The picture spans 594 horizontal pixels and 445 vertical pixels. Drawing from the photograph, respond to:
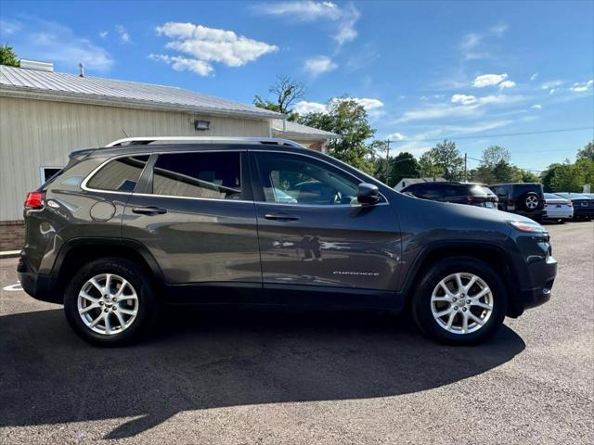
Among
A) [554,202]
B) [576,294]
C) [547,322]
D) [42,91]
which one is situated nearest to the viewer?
[547,322]

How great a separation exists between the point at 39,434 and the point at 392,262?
110 inches

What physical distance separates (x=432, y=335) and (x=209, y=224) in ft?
7.44

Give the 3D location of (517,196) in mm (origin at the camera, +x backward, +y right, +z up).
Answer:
(-16078, 8847, 1062)

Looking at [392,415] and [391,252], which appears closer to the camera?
[392,415]

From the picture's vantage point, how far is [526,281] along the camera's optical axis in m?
3.66

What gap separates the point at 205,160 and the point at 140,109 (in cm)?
821

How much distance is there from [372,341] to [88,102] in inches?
372

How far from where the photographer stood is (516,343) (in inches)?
151

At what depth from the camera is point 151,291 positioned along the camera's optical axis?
364cm

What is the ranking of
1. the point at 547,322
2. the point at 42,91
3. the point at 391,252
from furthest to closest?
the point at 42,91, the point at 547,322, the point at 391,252

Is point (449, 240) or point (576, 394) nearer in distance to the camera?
point (576, 394)

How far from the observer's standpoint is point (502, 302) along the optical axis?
3652 mm

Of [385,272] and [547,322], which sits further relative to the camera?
[547,322]

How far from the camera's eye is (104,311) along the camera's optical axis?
365cm

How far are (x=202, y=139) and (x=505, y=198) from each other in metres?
15.7

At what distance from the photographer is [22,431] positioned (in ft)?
7.93

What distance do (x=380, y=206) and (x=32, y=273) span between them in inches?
129

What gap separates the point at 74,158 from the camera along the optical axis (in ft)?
12.8

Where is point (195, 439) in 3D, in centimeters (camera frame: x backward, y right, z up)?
(-236, -60, -128)

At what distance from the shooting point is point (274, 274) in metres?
3.57

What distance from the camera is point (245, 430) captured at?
245 centimetres

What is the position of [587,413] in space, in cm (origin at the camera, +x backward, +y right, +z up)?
(-267, 194, -128)
